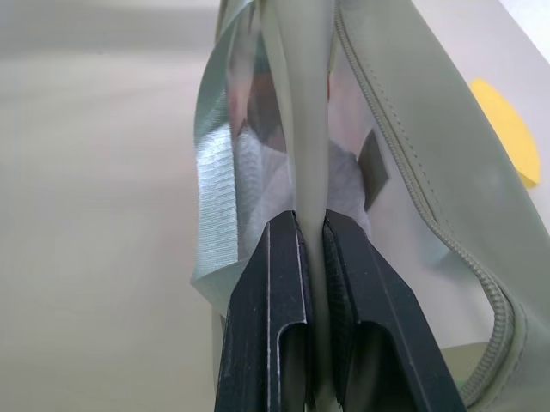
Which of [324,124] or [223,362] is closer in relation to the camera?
[223,362]

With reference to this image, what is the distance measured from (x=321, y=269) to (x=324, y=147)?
0.099 ft

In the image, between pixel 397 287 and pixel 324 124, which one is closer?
pixel 397 287

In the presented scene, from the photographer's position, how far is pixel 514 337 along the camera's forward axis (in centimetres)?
7.0

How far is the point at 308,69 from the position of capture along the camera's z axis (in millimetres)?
89

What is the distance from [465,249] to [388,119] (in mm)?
42

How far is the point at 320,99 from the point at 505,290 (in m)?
0.062

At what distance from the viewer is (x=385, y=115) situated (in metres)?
0.101

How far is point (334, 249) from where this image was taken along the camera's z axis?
0.070 m

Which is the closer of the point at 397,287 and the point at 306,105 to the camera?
the point at 397,287

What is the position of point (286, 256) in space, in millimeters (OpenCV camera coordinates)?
(3, 10, 68)

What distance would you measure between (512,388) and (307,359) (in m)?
0.045

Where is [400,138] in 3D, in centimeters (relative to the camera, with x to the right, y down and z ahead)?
(3.7, -1.9, 9.7)

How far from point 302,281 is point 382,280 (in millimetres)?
15

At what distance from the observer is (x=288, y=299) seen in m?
0.060

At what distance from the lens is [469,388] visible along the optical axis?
68 mm

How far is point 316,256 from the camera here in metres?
0.075

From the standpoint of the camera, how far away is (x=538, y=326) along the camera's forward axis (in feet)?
0.242

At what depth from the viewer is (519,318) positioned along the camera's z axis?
7.2 cm

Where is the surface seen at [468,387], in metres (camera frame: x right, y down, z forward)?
(0.041, 0.037, 0.068)

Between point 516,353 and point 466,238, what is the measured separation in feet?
0.094
